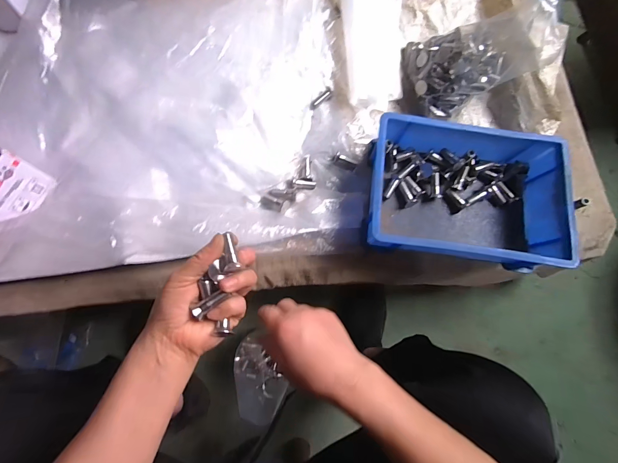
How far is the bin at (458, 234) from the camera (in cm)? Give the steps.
Edge pixels: (370, 181), (574, 211)
Real size ≈ 27.2 cm
Size in pixels = √((574 - 370)² + (211 - 181)²) = 206 px
Focal length ≈ 330 px
Depth = focal length · real size / size in pixels = 330 · 27.2 / 206 = 43.6 cm
